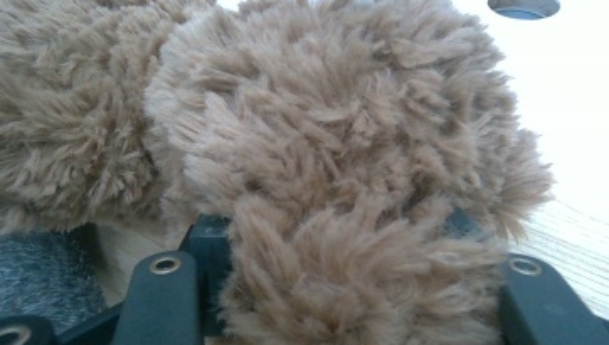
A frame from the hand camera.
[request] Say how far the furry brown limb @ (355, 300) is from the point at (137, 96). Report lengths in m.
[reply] 0.107 meters.
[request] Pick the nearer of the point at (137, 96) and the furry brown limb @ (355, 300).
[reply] The furry brown limb @ (355, 300).
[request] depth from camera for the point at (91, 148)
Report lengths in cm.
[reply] 12.6 centimeters.
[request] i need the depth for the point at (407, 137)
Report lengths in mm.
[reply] 85 millimeters.
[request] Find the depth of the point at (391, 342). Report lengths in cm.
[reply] 6.7 centimeters.
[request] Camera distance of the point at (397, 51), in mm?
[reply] 89 millimeters.
